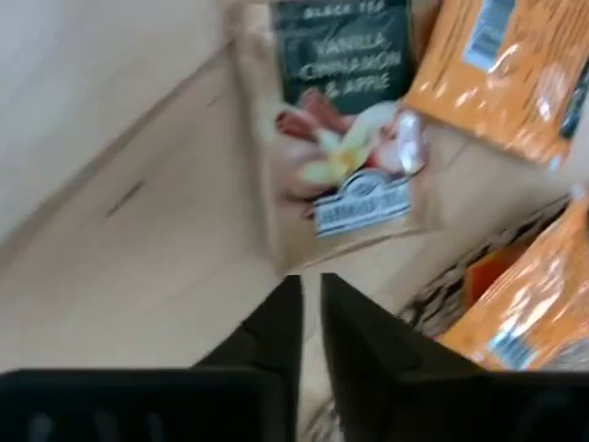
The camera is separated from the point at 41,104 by 89 mm.
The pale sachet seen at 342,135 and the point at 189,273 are 60 mm apart.
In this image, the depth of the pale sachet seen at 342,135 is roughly 115 mm.
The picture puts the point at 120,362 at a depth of 119 mm.
